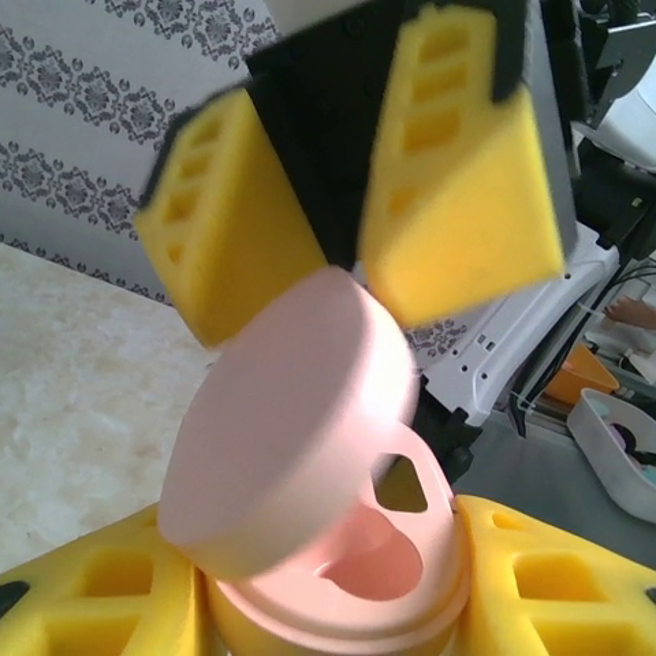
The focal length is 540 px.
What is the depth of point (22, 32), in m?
0.644
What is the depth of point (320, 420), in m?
0.058
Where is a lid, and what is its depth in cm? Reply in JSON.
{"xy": [305, 397], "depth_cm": 6.4}
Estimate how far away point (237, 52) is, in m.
0.652
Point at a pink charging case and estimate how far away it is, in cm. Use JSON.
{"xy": [317, 570], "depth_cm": 7.1}
